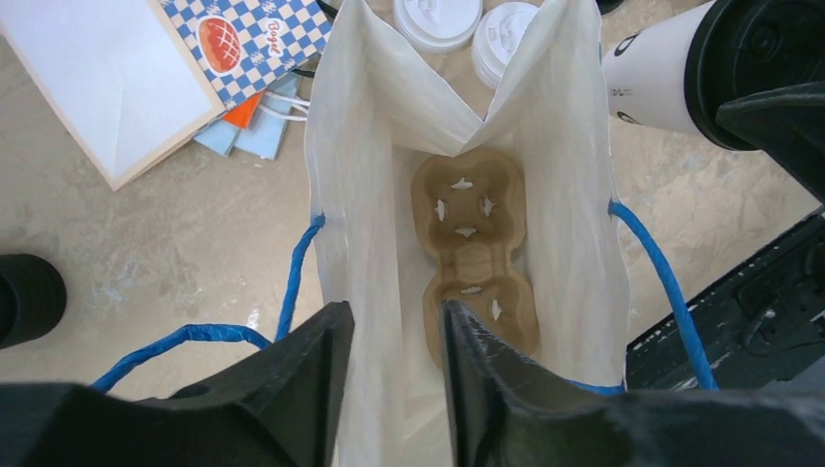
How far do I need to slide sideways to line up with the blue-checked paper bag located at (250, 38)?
Relative to the jaws, the side-to-side position of the blue-checked paper bag located at (250, 38) is 0.15 metres left.
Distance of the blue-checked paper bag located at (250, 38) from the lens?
The range from the camera to the blue-checked paper bag located at (250, 38) is 0.40 metres.
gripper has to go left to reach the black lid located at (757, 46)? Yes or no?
no
